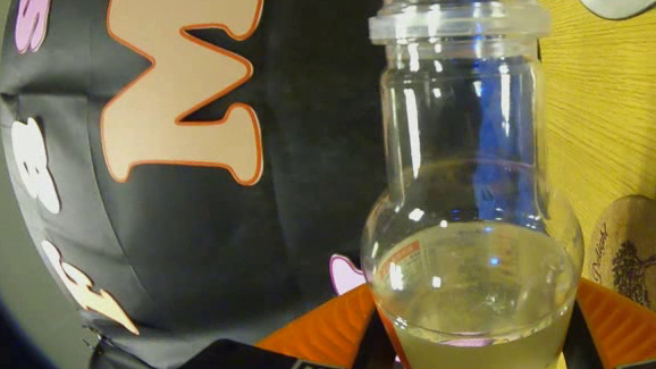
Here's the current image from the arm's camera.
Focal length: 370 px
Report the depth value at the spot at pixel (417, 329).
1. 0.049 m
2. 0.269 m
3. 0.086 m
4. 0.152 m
3

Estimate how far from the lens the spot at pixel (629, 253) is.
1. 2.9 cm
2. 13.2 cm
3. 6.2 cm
2

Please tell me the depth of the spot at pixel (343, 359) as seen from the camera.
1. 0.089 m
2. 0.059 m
1

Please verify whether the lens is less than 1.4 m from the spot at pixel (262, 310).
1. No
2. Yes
2

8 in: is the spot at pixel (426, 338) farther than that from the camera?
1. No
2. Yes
1

